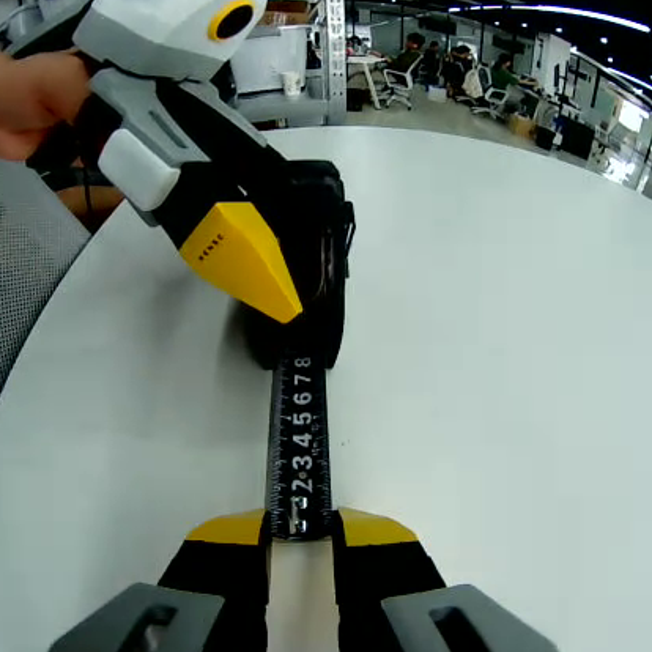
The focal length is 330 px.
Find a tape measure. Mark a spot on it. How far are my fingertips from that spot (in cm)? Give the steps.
Where the fingertips would meet: at (303, 505), depth: about 12.5 cm
Tape measure: at (300, 493), depth: about 11.6 cm
Forward = object depth - fingertip depth = 11.6 - 12.5 = -0.9 cm
Right of the fingertips: about -0.2 cm
Down from the fingertips: about -0.9 cm
Distance = sqrt(forward^2 + right^2 + down^2) = sqrt((-0.9)^2 + (-0.2)^2 + (-0.9)^2) = 1.3 cm
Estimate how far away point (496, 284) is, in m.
0.198
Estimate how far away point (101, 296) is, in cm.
22.3
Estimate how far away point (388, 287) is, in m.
0.201
